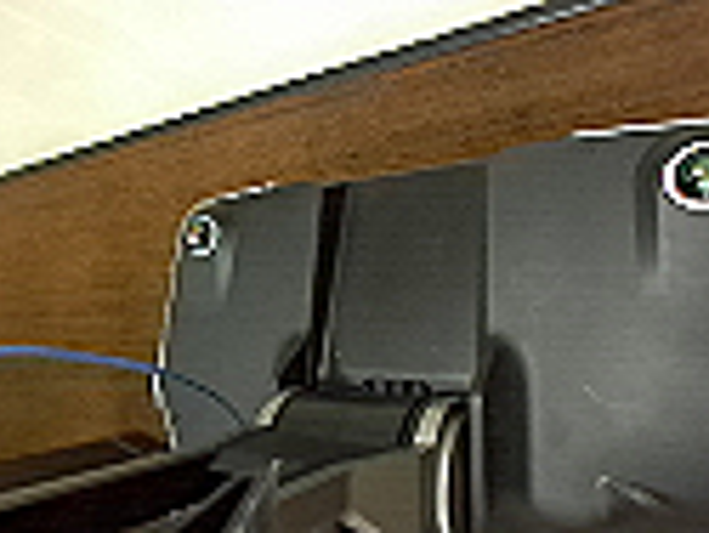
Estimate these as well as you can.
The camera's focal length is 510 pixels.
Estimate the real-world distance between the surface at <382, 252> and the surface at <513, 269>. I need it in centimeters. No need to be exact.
16cm
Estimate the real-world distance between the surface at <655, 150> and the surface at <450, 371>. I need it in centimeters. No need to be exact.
26cm
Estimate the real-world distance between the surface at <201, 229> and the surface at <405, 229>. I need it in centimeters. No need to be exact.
27cm
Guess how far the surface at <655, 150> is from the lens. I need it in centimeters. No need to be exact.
42cm
